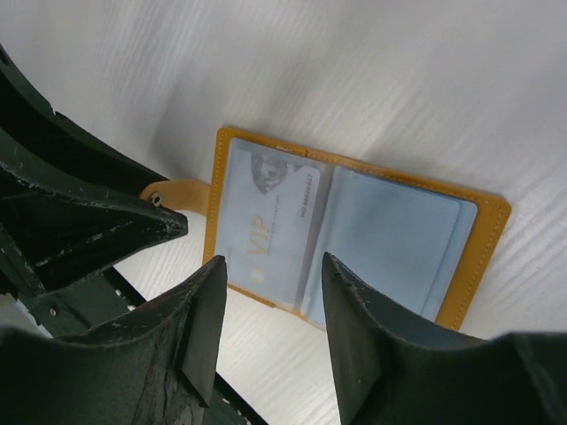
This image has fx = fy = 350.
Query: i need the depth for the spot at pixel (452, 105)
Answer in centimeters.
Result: 15.5cm
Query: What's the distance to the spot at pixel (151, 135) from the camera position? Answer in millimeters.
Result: 235mm
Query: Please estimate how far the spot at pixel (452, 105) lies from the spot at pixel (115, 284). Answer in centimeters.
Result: 27.9cm
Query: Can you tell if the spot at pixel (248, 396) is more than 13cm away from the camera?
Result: Yes
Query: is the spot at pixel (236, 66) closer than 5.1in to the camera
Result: No
